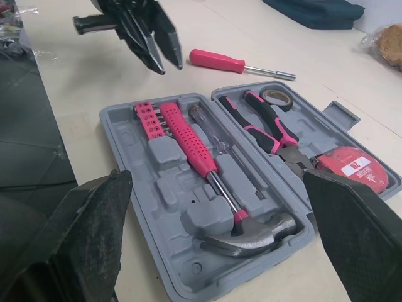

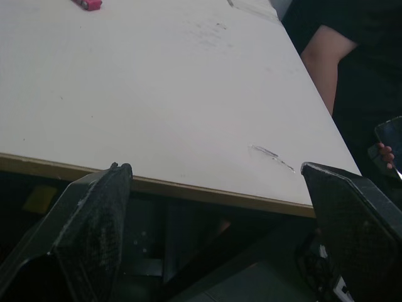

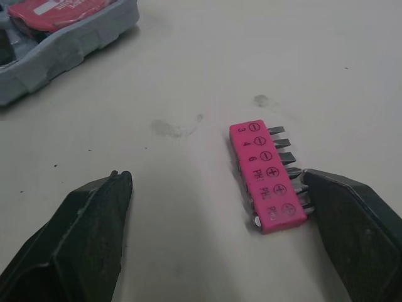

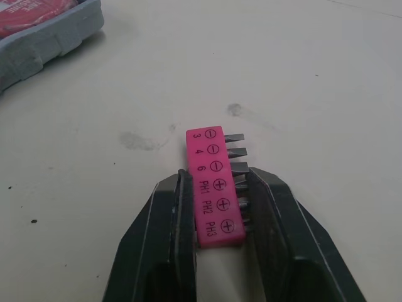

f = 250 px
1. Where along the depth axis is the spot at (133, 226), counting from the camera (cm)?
Approximately 6 centimeters
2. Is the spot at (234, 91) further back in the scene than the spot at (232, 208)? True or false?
True
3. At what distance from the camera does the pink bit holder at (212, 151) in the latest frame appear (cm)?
Approximately 10 centimeters
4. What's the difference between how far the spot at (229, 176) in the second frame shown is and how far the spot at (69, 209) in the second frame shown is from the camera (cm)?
Approximately 11 centimeters
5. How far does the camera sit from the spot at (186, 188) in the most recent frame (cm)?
Approximately 8 centimeters
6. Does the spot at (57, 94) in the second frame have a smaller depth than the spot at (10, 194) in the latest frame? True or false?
False
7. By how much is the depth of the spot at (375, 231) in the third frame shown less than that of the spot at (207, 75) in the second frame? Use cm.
20 centimeters
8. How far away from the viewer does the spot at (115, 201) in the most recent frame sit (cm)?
Approximately 10 centimeters
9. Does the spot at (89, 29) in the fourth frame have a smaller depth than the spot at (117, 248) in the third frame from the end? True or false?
False
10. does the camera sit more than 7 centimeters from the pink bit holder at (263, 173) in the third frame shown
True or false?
True
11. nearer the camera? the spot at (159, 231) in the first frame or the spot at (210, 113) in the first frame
The spot at (159, 231) in the first frame
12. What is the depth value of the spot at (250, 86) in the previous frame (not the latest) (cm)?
Approximately 13 centimeters
